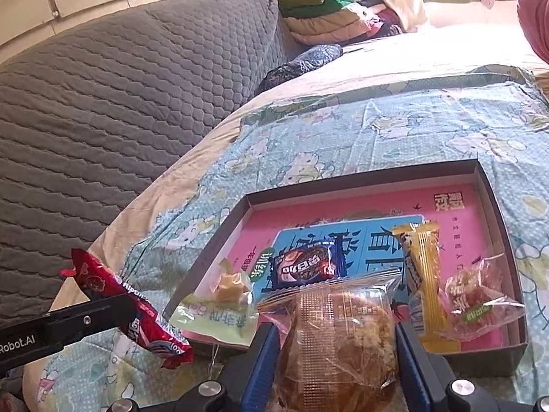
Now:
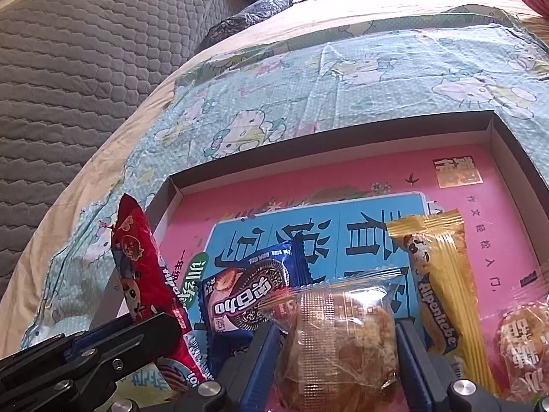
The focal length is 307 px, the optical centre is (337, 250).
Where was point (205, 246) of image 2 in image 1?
[272, 243]
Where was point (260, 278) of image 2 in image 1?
[313, 255]
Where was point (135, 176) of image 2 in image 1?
[209, 193]
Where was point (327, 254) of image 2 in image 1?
[356, 249]
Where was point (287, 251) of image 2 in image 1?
[332, 242]
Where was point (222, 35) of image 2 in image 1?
[279, 79]
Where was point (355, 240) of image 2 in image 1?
[375, 242]
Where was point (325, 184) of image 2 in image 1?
[359, 208]
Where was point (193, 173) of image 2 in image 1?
[263, 195]
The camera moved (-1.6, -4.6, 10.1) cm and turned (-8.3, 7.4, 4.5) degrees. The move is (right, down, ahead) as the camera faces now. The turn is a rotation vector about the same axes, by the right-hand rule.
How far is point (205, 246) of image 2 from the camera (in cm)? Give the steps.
Match in image 1: (272, 243)
Lens distortion: too large to triangulate
Depth ≈ 22.8 cm
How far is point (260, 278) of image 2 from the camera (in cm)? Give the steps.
Match in image 1: (313, 255)
Lens distortion: small
With the camera's turn undone = (313, 255) rotated by (8.3, -7.4, -4.5) degrees = (271, 213)
Disparity in y = 213 − 278 = -65 px
Pixels from centre = 213 − 250 = -37 px
Depth = (focal length × move down − pixels from centre × move ahead) ÷ disparity = (307 × (-4.6) − (-37) × 10.1) ÷ (-65) = (-1412.2 − (-373.7)) ÷ (-65) = -1038.5 ÷ (-65) = 16.0 cm
